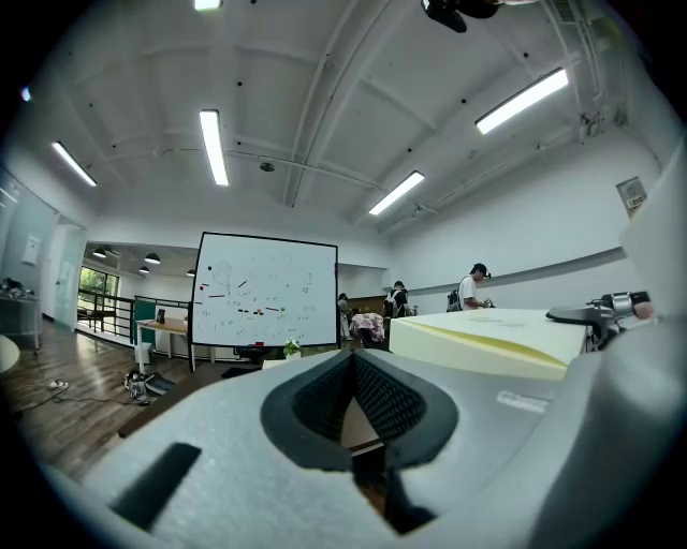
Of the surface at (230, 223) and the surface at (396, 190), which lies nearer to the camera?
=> The surface at (230, 223) and the surface at (396, 190) differ in depth, and the closer of them is the surface at (396, 190).
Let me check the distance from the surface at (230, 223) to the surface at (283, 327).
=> The 3D distance between the surface at (230, 223) and the surface at (283, 327) comes to 2.98 m.
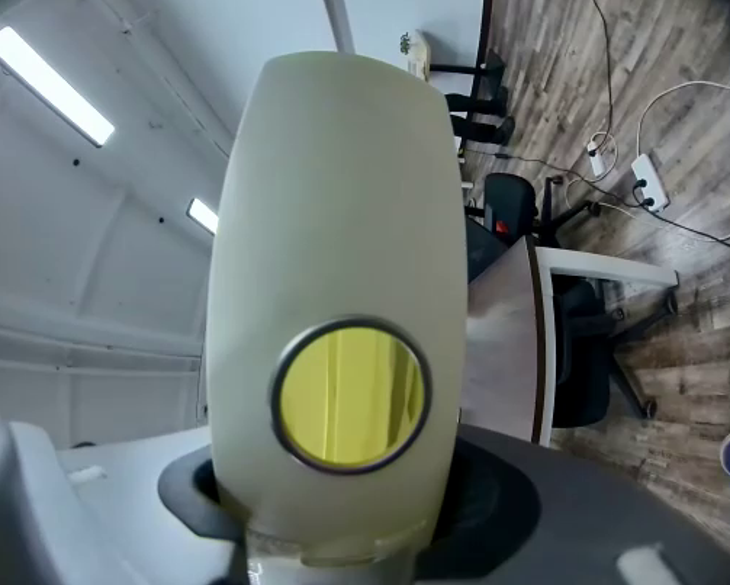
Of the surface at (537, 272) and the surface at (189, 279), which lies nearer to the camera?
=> The surface at (537, 272) and the surface at (189, 279) differ in depth, and the closer of them is the surface at (537, 272).
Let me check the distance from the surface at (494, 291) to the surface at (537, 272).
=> The 3D distance between the surface at (494, 291) and the surface at (537, 272) comes to 0.21 m.
